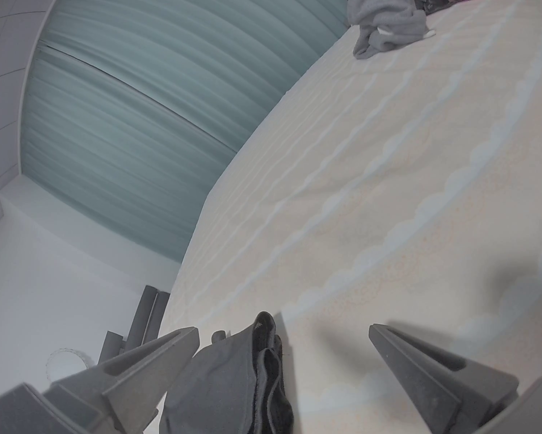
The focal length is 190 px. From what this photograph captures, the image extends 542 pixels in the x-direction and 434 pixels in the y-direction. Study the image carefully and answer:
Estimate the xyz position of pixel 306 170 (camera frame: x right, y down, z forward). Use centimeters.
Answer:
(5.1, -6.8, 26.8)

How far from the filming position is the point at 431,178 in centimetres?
10.7

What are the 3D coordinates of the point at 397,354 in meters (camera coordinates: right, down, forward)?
(0.052, 0.055, 0.054)

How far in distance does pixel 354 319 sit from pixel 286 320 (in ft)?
0.222

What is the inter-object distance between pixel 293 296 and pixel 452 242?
0.131 meters

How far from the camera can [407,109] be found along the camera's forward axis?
6.13 inches

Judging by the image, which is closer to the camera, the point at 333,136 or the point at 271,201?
the point at 333,136

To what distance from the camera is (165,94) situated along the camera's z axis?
1.218 metres

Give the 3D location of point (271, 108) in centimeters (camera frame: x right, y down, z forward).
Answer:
(-0.3, -82.9, 134.9)

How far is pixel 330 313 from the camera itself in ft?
0.397

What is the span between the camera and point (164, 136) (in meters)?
1.413

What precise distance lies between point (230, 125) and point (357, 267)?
1542mm

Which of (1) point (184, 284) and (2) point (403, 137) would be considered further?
(1) point (184, 284)

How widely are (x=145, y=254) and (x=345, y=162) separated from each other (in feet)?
8.310

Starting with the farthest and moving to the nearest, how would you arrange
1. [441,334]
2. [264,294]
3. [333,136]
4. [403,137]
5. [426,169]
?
[333,136], [264,294], [403,137], [426,169], [441,334]

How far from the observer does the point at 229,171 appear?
1054mm

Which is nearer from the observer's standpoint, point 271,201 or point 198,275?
point 271,201

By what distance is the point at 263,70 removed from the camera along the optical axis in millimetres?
1185

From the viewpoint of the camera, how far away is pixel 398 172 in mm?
135

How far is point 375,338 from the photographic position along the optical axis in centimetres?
7.3

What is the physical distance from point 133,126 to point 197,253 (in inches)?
57.24

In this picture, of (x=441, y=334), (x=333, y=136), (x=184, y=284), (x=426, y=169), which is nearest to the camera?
(x=441, y=334)

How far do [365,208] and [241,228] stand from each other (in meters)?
0.263
